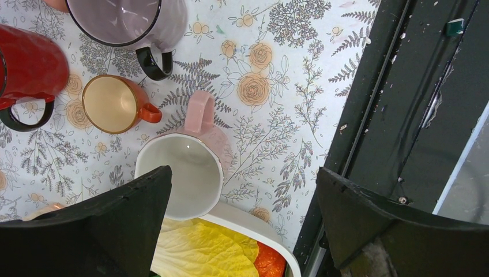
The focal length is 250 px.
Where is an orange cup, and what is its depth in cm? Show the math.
Location: (113, 104)
Endpoints: (112, 75), (128, 130)
Apparent size = √((128 - 112)² + (130 - 75)²) = 57 px
True size ≈ 6.0 cm
Depth = focal length × true size / apparent size = 250 × 6.0 / 57 = 26.3 cm
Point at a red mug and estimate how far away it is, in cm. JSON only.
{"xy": [29, 63], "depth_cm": 26.1}
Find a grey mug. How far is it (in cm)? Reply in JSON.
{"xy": [124, 20], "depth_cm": 29.9}
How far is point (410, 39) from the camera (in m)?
0.280
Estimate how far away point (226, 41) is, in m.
0.296
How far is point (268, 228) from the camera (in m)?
0.310
